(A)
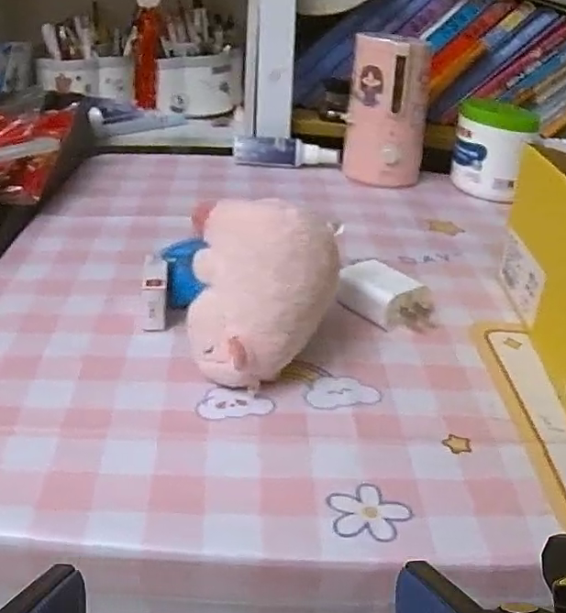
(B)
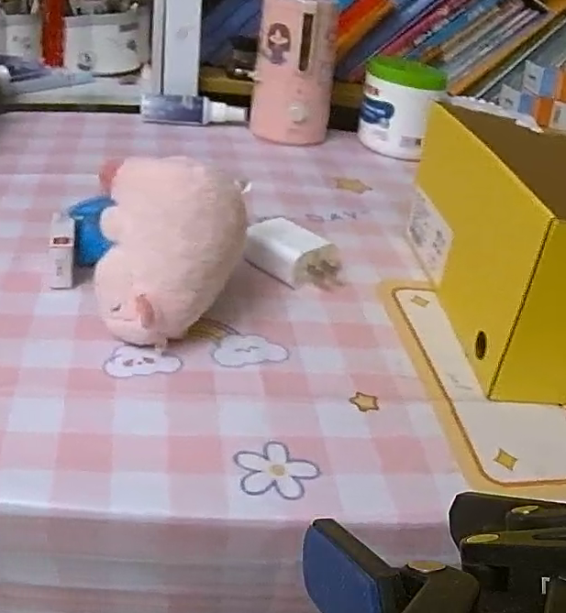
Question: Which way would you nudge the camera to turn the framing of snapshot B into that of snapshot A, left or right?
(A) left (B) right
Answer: (A)

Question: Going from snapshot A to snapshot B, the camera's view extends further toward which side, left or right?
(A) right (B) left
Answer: (A)

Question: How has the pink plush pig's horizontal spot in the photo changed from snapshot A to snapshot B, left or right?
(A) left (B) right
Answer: (A)

